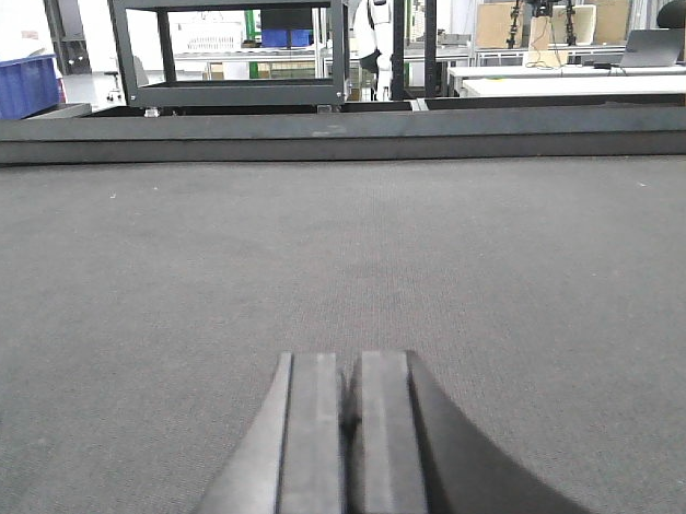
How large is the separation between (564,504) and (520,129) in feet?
3.02

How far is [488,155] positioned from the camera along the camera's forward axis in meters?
0.94

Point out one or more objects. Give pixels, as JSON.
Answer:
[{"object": "black-framed rack", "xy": [230, 53]}]

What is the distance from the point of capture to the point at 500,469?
0.254ft

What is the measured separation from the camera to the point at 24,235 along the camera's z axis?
26.51 inches

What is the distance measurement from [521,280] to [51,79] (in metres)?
1.55

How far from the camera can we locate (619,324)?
441mm

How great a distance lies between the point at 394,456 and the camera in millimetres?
84

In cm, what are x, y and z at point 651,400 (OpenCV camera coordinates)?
(19.8, 9.2, 35.6)

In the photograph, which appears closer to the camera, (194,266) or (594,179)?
(194,266)

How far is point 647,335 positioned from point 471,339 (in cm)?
13.4

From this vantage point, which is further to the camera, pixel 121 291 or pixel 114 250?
pixel 114 250

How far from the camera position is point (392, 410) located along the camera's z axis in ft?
0.31

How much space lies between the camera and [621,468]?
0.31m

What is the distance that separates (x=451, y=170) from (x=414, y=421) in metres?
0.82

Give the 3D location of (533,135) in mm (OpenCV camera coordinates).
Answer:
(321, -206, 917)

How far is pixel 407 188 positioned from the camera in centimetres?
79.8

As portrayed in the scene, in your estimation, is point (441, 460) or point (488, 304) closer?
point (441, 460)
